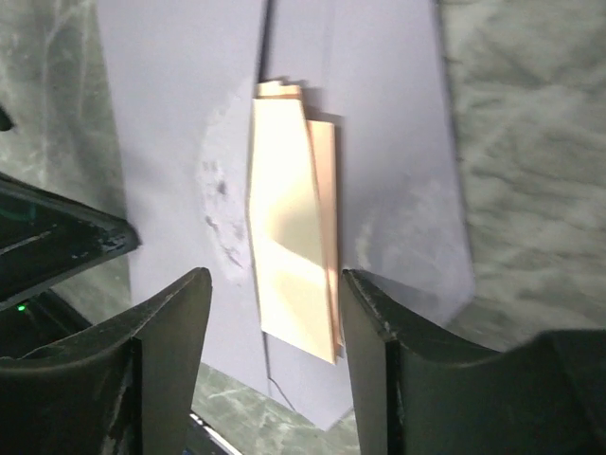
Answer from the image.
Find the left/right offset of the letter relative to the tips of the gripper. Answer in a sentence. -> Taken left-right from the claw, the letter is located 0.6 centimetres right.
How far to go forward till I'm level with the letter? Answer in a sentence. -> To be level with the letter, the gripper must still advance 1.8 centimetres.
